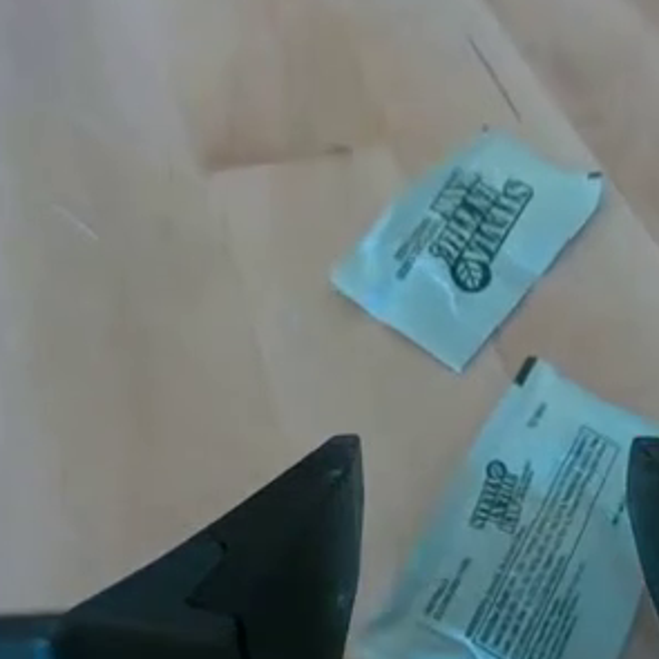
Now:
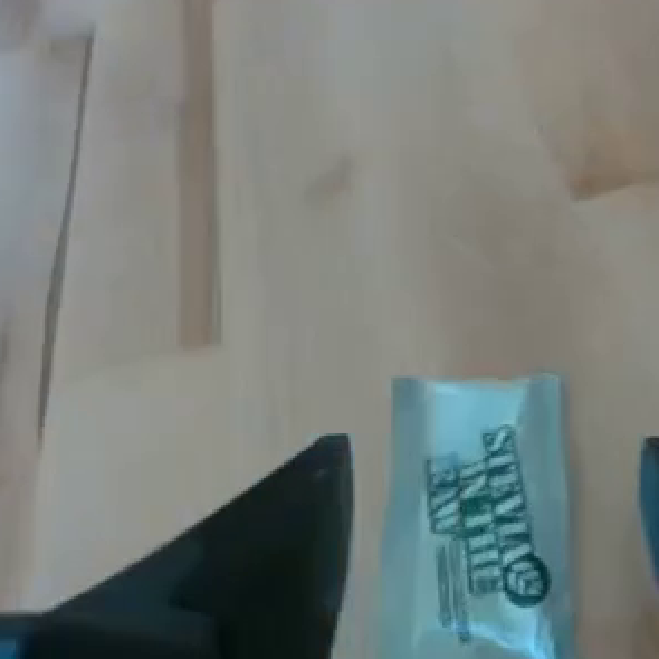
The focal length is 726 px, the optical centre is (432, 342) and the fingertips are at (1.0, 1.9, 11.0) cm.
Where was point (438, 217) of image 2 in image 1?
[45, 185]
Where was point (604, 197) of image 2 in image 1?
[236, 171]
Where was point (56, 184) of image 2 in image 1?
out of view
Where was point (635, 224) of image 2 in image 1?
[266, 200]
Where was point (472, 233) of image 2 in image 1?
[83, 204]
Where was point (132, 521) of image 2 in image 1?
out of view
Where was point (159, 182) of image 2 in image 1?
out of view
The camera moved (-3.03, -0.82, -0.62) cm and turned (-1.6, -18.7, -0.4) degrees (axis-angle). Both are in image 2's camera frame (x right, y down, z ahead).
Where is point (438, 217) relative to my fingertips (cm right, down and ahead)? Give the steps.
In image 1: (45, 185)
Lens distortion: small
Without the rotation = (45, 185) rotated by (1.6, 18.7, 0.4) degrees = (312, 180)
Disparity in x = 312 − 438 = -126 px
Pixels from centre = 312 − 432 = -120 px
Depth = (focal length × move right − pixels from centre × move ahead) / disparity = (726 × (-3.03) − (-120) × (-0.62)) / (-126) = (-2199.78 − 74.4) / (-126) = -2274.18 / (-126) = 18.0 cm
Right of the camera = (x − centre x) × depth / focal length = (438 − 432) × 18.0 / 726 = 0.1 cm
Down from the camera = (y − centre y) × depth / focal length = (217 − 342) × 18.0 / 726 = -3.1 cm
Offset = (right, down, depth) − fingertips = (0.1, -3.1, 18.0) − (1.0, 1.9, 11.0) = (-0.9, -5.0, 7.0) cm
If I closed now, would that point be between the fingertips? no
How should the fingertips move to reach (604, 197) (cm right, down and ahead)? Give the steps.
In image 1: (236, 171)
Lens distortion: small
Without the rotation = (236, 171) rotated by (1.6, 18.7, 0.4) degrees = (478, 155)
Disparity in x = 478 − 604 = -126 px
Pixels from centre = 478 − 432 = 46 px
Depth = (focal length × move right − pixels from centre × move ahead) / disparity = (726 × (-3.03) − 46 × (-0.62)) / (-126) = (-2199.78 − (-28.52)) / (-126) = -2171.26 / (-126) = 17.2 cm
Right of the camera = (x − centre x) × depth / focal length = (604 − 432) × 17.2 / 726 = 4.1 cm
Down from the camera = (y − centre y) × depth / focal length = (197 − 342) × 17.2 / 726 = -3.4 cm
Offset = (right, down, depth) − fingertips = (4.1, -3.4, 17.2) − (1.0, 1.9, 11.0) = (3.1, -5.3, 6.2) cm
If I closed now, would that point be between the fingertips? no
